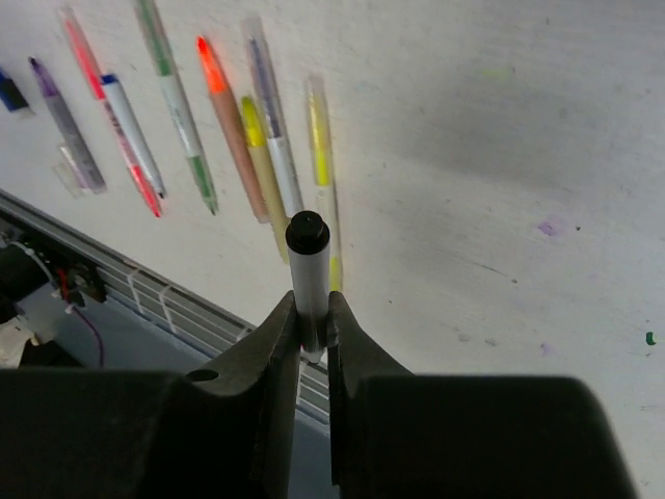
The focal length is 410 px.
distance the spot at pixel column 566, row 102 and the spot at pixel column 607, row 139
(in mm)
20
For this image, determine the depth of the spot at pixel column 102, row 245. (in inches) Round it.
17
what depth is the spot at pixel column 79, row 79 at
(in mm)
277
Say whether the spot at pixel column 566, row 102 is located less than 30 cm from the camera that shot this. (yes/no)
Yes.
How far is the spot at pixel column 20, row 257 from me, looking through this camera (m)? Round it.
0.48
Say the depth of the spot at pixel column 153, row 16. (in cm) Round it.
21
